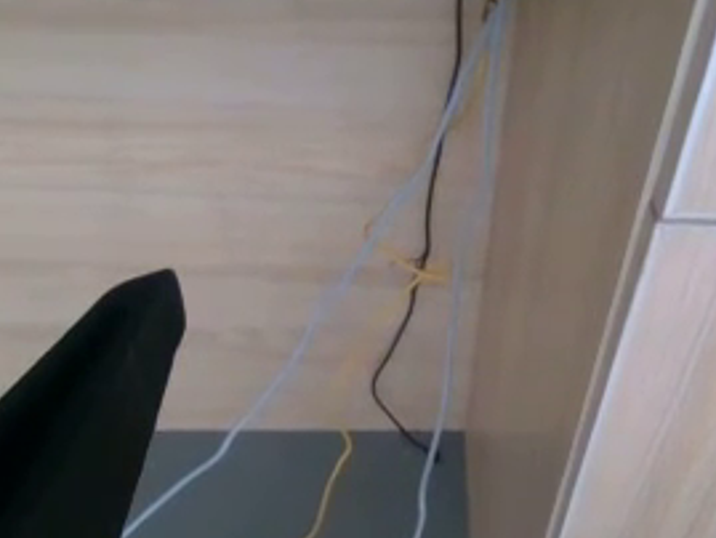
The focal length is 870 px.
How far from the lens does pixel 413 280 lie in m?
1.07

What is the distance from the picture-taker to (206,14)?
0.88 meters

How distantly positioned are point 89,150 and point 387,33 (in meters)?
0.34

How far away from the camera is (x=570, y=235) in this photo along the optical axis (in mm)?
541

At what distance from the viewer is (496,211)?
0.89 meters

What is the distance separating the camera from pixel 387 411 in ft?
4.04

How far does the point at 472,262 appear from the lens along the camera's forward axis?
3.359 feet

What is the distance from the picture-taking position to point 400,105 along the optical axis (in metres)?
0.92

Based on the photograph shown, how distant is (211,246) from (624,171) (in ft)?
2.28

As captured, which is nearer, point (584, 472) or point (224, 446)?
point (584, 472)

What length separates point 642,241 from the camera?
404mm

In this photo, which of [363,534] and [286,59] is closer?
[286,59]

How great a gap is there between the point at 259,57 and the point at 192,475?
0.59 metres

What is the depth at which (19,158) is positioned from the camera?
3.276ft

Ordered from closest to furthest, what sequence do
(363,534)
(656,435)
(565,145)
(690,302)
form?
(690,302), (656,435), (565,145), (363,534)

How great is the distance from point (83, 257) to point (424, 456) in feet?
1.65

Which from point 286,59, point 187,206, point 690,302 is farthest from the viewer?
point 187,206

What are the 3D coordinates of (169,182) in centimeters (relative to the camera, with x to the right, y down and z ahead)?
(-19.9, -9.0, 100.6)

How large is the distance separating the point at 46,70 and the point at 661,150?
710 millimetres

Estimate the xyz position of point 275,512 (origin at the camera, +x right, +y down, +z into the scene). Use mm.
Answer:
(-105, 321, 1174)

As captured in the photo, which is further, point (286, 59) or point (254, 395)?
point (254, 395)

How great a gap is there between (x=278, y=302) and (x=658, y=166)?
767mm

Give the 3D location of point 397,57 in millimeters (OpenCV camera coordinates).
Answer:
(41, -202, 885)
